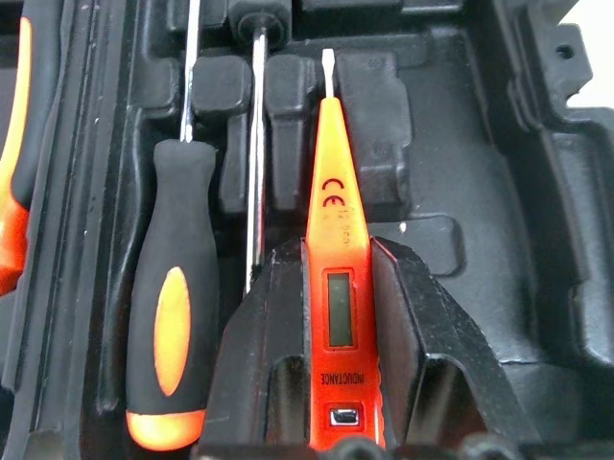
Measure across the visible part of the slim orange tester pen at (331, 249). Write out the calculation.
Real size ≈ 1.5 cm
Opposite edges: (307, 250), (369, 248)
Apparent size = √((369 - 307)² + (250 - 248)²) = 62 px
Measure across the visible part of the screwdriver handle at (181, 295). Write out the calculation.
Real size ≈ 2.1 cm
Opposite edges: (133, 292), (218, 299)
Apparent size = √((218 - 133)² + (299 - 292)²) = 85 px
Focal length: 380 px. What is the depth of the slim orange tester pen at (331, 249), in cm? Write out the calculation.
Distance from the camera = focal length × real size / apparent size = 380 × 1.5 / 62 = 9.2 cm
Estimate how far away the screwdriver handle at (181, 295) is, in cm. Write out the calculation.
Distance from the camera = focal length × real size / apparent size = 380 × 2.1 / 85 = 9.4 cm
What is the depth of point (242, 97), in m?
0.113
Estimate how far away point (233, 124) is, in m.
0.114
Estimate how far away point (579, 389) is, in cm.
9.8
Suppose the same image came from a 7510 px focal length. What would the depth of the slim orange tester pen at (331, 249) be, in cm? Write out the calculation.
Distance from the camera = focal length × real size / apparent size = 7510 × 1.5 / 62 = 181.7 cm
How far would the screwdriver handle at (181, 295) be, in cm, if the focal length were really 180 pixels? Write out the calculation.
Distance from the camera = focal length × real size / apparent size = 180 × 2.1 / 85 = 4.4 cm
